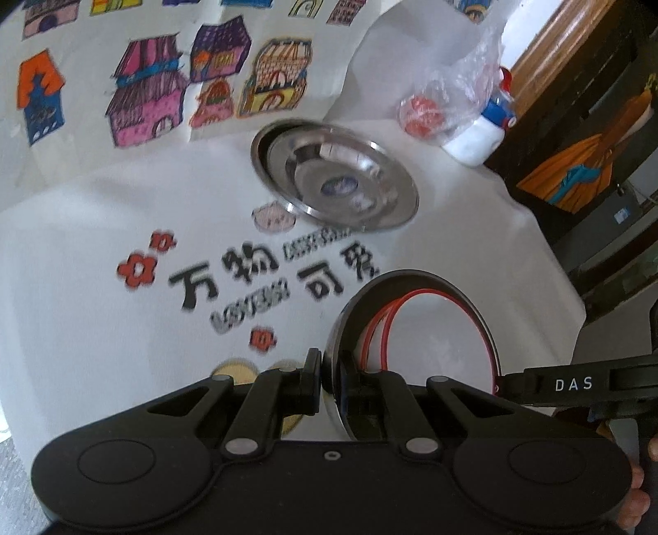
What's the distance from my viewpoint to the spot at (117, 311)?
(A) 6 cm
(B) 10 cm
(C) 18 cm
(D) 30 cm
C
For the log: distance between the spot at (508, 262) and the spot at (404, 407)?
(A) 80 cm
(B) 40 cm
B
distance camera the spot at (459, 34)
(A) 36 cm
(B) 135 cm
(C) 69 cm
A
